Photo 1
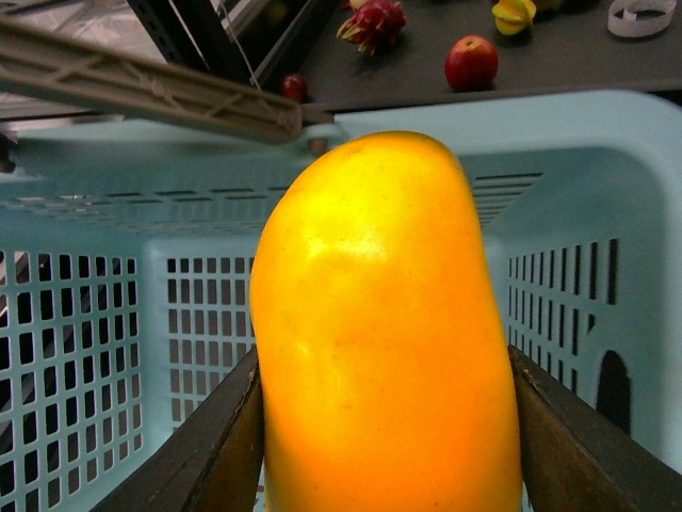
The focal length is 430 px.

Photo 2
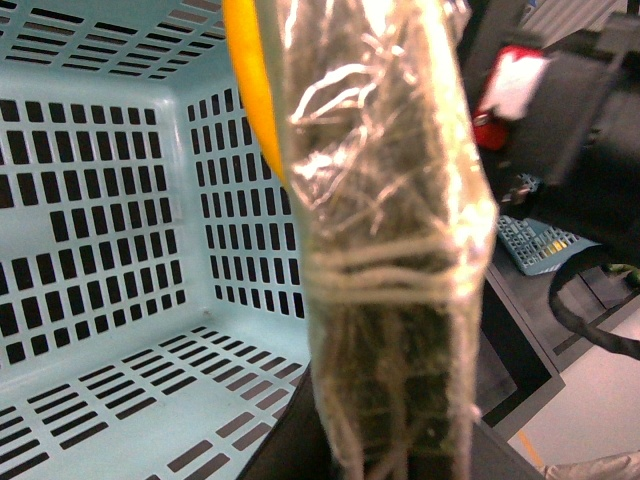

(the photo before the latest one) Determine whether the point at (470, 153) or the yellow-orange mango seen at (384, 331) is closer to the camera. The yellow-orange mango seen at (384, 331).
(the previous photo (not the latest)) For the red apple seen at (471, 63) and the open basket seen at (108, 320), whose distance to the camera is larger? The red apple.
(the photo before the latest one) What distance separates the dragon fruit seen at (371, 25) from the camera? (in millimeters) 859 mm.
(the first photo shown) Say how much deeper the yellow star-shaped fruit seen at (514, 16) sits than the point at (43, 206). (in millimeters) 553 mm.
